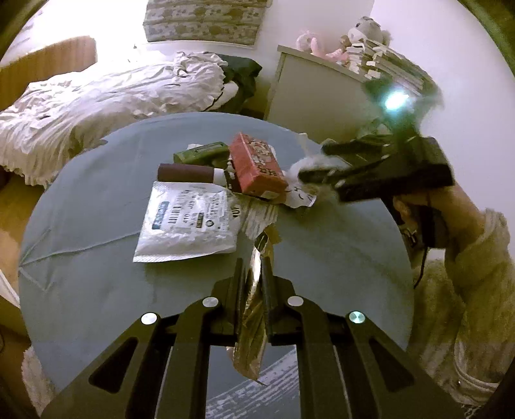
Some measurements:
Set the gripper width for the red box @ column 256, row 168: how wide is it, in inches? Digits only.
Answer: 2.3
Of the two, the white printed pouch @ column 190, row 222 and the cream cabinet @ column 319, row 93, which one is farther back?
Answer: cream cabinet
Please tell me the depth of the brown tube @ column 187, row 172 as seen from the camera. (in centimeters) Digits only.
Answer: 22.5
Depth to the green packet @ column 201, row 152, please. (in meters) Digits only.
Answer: 0.261
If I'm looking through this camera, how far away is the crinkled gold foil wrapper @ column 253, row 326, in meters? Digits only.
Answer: 0.090
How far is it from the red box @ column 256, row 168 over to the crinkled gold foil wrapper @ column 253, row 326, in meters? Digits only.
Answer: 0.165
